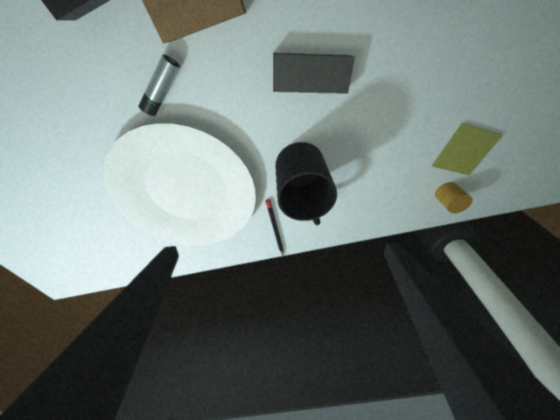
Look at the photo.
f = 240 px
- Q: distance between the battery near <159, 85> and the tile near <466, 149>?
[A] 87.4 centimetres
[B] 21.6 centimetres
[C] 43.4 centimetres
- C
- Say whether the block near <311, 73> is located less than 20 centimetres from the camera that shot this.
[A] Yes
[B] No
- B
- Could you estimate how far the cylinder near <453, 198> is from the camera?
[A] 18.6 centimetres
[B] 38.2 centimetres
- B
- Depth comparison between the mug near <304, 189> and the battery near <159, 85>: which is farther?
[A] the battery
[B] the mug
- B
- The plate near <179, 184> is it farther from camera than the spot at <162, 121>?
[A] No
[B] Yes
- B
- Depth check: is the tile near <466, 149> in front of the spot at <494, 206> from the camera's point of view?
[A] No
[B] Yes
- B
